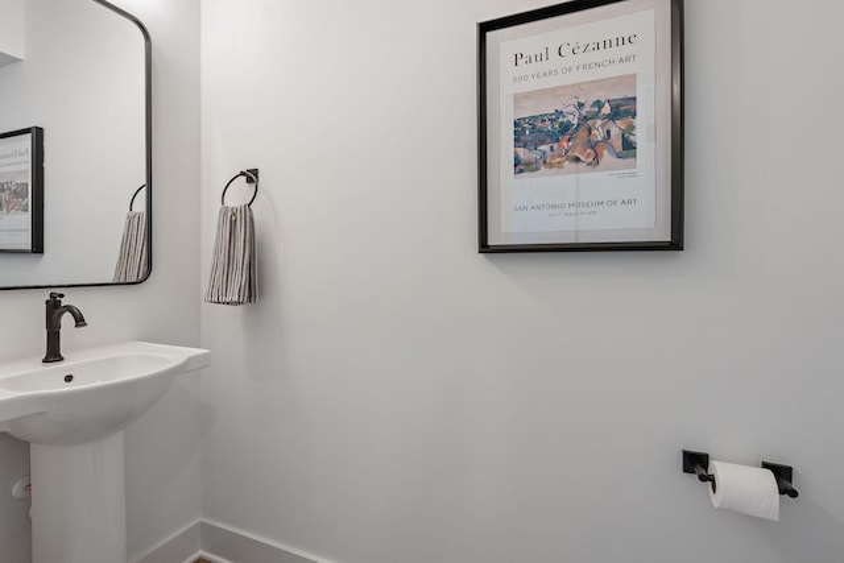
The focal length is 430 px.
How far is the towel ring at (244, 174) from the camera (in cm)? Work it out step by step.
Endpoints: (222, 189), (258, 189)
True span: about 13.9 cm
Span in the image = 258 - 222 = 36 px
Distance = focal length * true span / span in the image = 430 * 13.9 / 36 = 166.0 cm
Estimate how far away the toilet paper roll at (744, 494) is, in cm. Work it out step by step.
Endpoints: (708, 485), (780, 496)
True span: about 15.5 cm
Span in the image = sqrt((780 - 708)^2 + (496 - 485)^2) = 73 px
Distance = focal length * true span / span in the image = 430 * 15.5 / 73 = 91.3 cm
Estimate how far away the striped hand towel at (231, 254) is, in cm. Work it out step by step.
Endpoints: (231, 205), (231, 305)
True span: about 36.1 cm
Span in the image = 305 - 205 = 100 px
Distance = focal length * true span / span in the image = 430 * 36.1 / 100 = 155.2 cm
